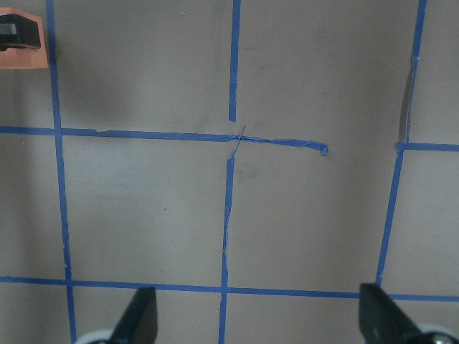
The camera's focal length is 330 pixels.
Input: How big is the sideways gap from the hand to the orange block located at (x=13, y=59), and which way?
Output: 0.267 m left
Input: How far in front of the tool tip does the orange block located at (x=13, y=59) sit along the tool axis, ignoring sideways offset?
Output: ~0.240 m
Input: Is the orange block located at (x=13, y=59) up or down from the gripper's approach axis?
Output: up
